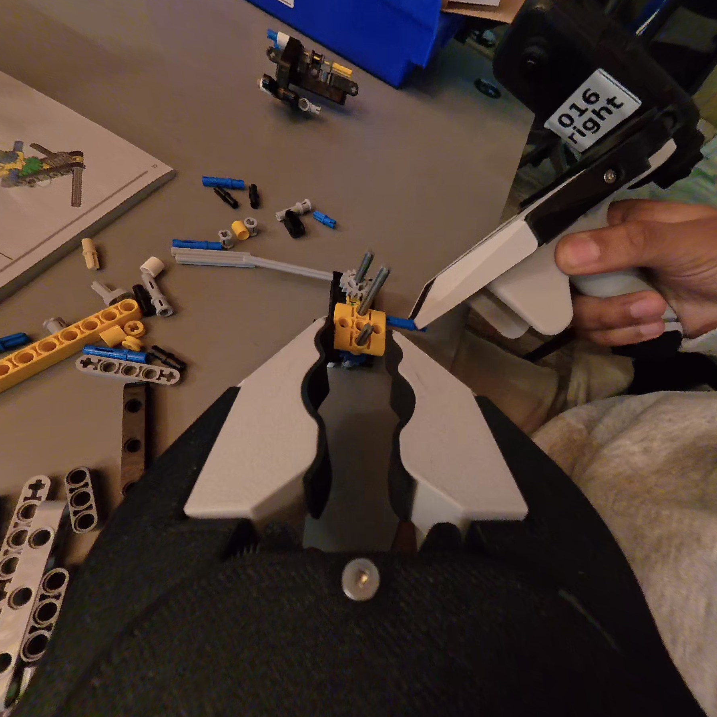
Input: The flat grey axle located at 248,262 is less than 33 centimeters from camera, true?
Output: yes
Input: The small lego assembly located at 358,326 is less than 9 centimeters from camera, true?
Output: no
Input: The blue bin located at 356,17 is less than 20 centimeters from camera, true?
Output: no
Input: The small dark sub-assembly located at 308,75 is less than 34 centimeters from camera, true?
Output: yes
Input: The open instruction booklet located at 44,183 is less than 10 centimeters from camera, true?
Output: no
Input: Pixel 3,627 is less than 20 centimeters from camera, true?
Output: yes
